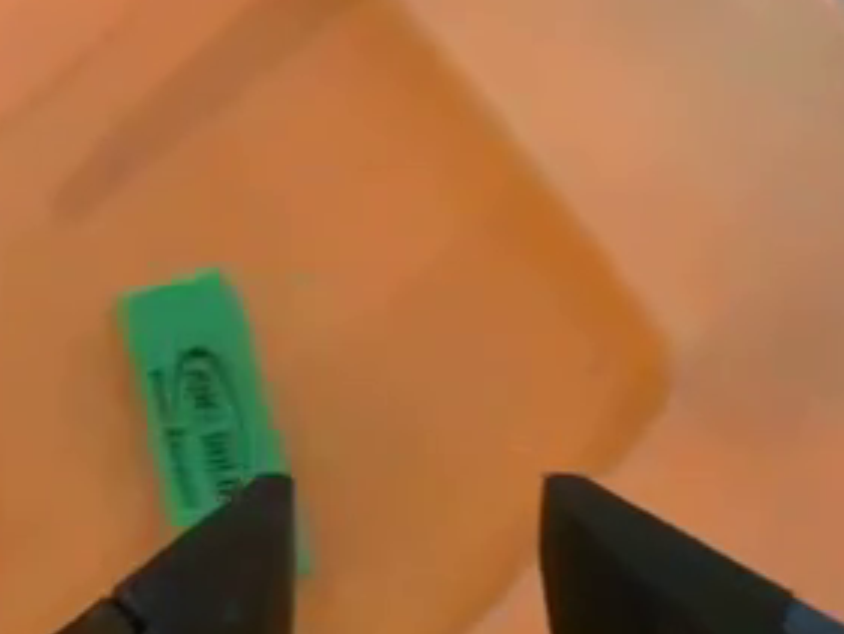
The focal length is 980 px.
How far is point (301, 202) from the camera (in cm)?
17.4
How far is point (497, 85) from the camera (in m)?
0.185
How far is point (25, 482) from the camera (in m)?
0.156
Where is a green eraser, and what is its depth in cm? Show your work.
Location: (202, 395)
Endpoints: (146, 412), (262, 379)
Span in the image = √((262 - 146)² + (412 - 379)²) = 121 px
Real span ≈ 1.9 cm
Depth = focal length × real span / span in the image = 980 × 1.9 / 121 = 15.4 cm
